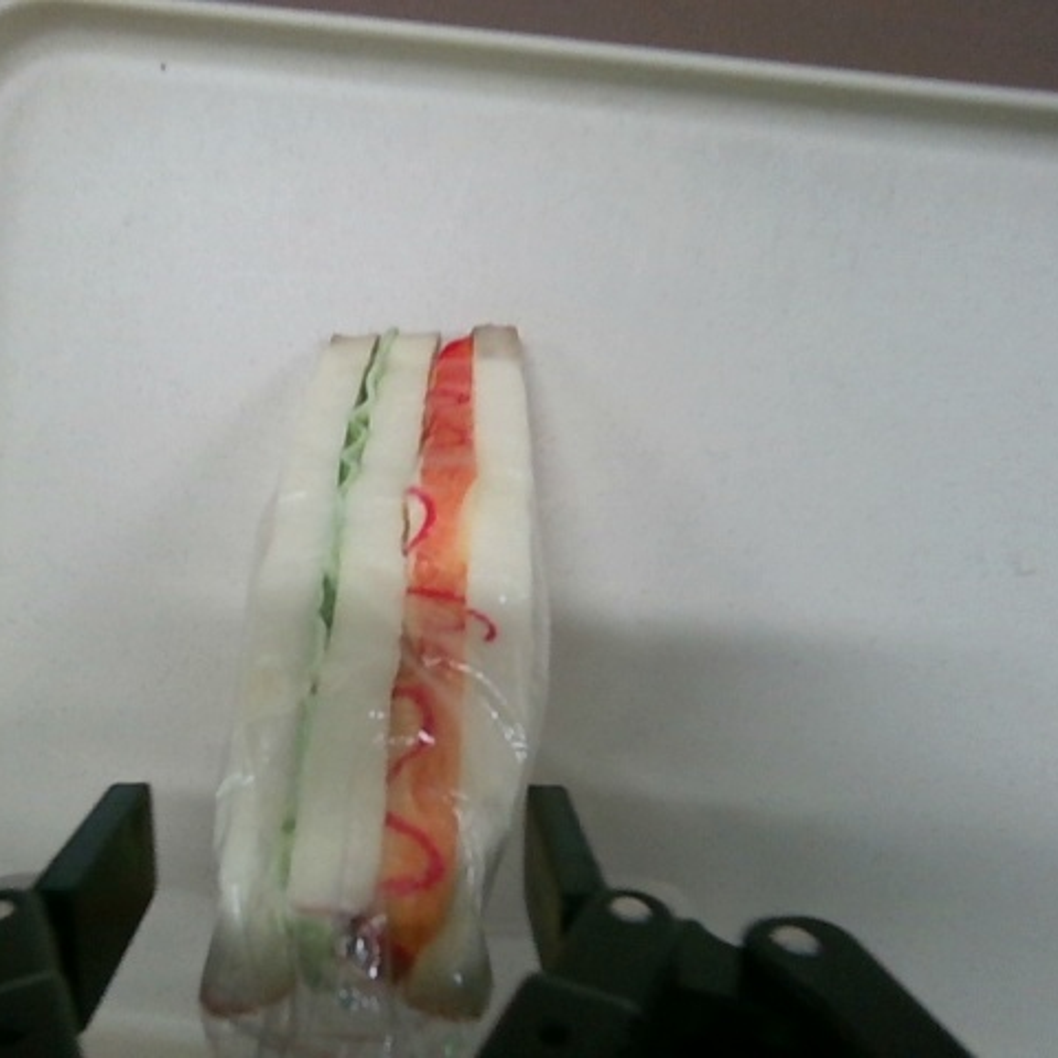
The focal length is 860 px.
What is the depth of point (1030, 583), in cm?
21.2
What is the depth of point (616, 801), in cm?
21.9
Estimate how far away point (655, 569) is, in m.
0.214
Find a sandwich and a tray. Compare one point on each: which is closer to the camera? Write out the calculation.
Sandwich: pixel (391, 660), depth ≈ 13.9 cm
Tray: pixel (801, 444), depth ≈ 21.0 cm
Depths: 13.9 < 21.0
Answer: sandwich
